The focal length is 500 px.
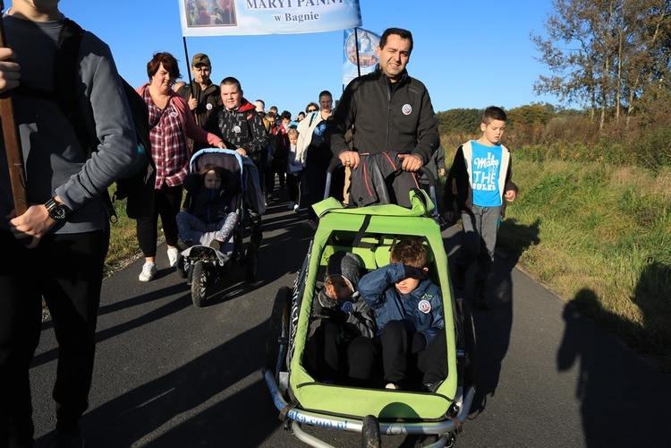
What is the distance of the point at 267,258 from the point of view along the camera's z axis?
6855 mm

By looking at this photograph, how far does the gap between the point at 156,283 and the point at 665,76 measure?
75.9 feet

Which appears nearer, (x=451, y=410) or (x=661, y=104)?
(x=451, y=410)

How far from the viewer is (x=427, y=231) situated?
3246mm

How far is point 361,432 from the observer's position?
2404 mm

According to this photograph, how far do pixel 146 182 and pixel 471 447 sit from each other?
2347mm

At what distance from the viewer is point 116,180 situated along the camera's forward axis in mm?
2299

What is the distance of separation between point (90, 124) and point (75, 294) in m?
0.74

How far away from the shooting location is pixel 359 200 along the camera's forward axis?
4012 mm

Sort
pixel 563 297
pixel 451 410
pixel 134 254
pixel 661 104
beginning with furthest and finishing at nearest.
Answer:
pixel 661 104 > pixel 134 254 > pixel 563 297 > pixel 451 410

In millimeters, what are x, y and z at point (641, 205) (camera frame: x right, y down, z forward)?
(5258, -316, 8617)

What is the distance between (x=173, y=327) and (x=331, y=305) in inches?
67.8

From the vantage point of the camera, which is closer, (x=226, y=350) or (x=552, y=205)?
(x=226, y=350)

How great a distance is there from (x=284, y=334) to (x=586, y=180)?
9389 millimetres

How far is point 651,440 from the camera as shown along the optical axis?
3.01 m

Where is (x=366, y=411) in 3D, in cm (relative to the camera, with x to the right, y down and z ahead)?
(15, 94, 251)

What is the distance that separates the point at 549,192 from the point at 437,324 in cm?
810

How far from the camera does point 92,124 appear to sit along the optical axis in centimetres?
211

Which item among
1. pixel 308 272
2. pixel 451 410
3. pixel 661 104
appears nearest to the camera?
pixel 451 410

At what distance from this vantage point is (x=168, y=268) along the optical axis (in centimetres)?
617

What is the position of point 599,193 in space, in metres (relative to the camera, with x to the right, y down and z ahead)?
(5.16, -0.60, 9.77)

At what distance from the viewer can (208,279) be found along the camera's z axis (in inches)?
192

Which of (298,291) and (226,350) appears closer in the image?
(298,291)
